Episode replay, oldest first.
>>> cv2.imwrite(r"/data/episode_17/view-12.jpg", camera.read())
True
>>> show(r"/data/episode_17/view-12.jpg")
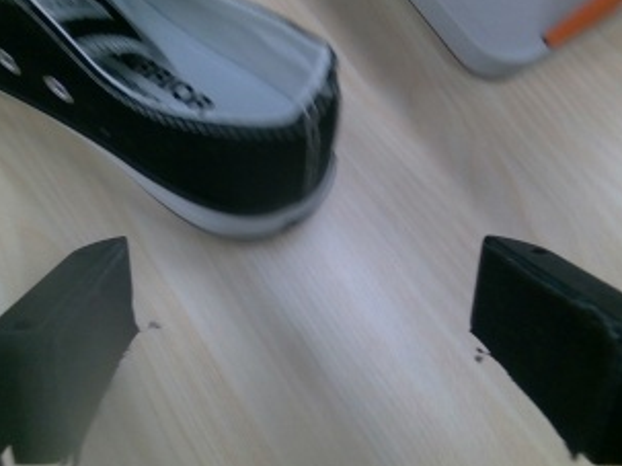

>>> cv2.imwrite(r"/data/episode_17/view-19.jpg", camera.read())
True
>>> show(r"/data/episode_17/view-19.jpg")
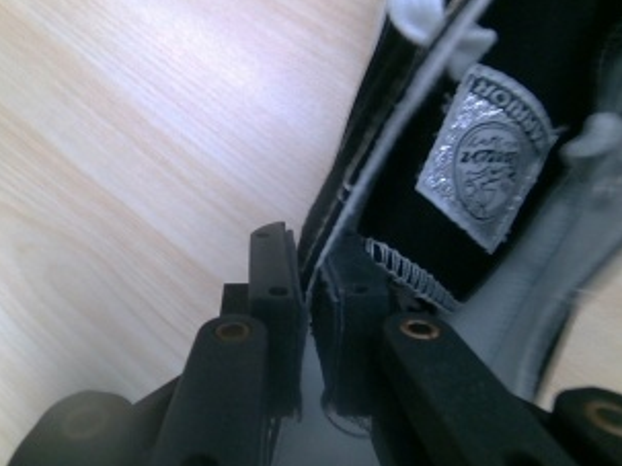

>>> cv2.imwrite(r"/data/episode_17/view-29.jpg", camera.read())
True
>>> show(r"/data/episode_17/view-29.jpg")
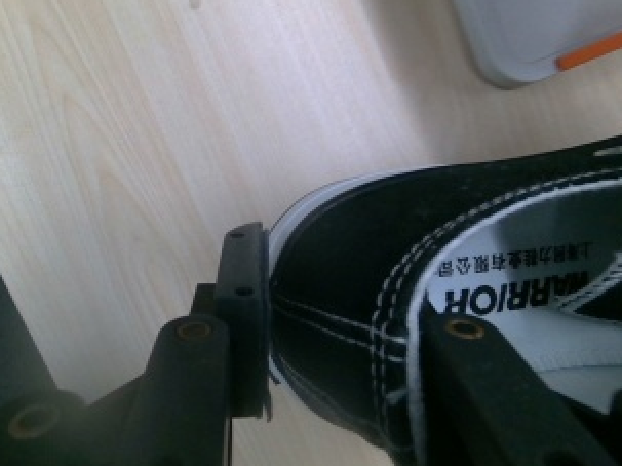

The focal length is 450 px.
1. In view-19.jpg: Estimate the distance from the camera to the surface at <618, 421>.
5.9 cm
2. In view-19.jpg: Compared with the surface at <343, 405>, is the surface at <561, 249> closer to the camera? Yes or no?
No
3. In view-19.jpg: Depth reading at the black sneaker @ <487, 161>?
14.0 cm
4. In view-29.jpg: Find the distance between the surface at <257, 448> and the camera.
24.2 cm
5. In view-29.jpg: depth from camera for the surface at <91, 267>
22.2 cm
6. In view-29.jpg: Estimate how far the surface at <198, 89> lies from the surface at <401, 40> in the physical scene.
10.9 cm
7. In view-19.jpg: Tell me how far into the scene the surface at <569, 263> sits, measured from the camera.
14.8 cm
